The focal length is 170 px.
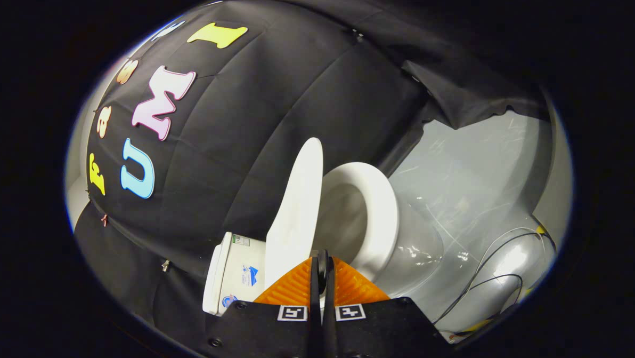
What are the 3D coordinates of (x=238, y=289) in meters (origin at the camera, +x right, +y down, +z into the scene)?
(-0.217, 0.336, 0.341)

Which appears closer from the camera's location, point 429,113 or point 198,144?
point 198,144

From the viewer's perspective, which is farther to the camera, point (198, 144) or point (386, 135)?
point (386, 135)

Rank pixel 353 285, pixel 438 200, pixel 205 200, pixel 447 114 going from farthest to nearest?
1. pixel 205 200
2. pixel 447 114
3. pixel 438 200
4. pixel 353 285

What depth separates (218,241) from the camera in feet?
2.600

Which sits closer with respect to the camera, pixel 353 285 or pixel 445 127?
pixel 353 285

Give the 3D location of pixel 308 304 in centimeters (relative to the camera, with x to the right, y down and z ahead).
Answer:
(-0.6, 7.6, 6.9)

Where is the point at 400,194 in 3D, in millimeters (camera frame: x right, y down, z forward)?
(337, 69, 654)

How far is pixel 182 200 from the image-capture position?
65.4 centimetres

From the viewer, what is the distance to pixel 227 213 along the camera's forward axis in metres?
0.739

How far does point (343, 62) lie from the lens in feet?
1.836

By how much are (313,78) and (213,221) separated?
86.4 centimetres

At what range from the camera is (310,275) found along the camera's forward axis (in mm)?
101

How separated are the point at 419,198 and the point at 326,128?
0.475 meters

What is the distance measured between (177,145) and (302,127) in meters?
0.554

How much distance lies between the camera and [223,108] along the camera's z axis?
21.78 inches

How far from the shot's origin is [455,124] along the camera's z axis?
1.752 feet

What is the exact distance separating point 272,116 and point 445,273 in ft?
2.715

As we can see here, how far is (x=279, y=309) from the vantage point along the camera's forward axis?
0.059 m

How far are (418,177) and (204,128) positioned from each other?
881 millimetres

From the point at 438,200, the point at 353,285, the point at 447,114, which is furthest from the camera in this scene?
the point at 447,114

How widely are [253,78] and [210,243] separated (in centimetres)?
95.7

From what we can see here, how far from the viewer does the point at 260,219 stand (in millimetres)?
791
